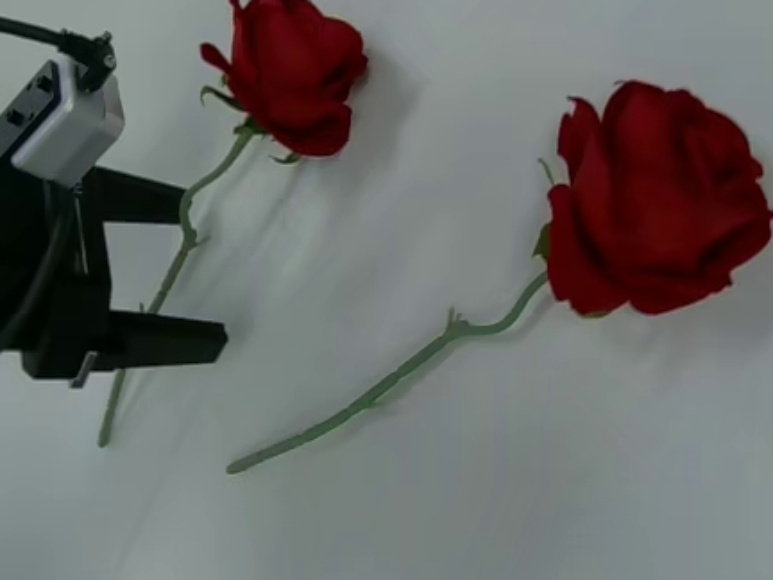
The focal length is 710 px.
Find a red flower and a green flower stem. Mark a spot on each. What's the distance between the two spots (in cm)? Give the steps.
Red flower: pixel (299, 74), depth ≈ 33.2 cm
Green flower stem: pixel (188, 238), depth ≈ 39.1 cm
Difference in the image plane ≈ 10.5 cm
Depth difference = 39.1 − 33.2 = 5.9 cm
Distance = √(difference in the image plane² + depth difference²) = √(10.5² + 5.9²) = 12.0 cm
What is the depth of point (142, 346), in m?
0.32
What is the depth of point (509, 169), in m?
0.33
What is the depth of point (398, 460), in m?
0.35
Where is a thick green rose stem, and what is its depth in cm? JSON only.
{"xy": [453, 330], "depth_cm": 33.5}
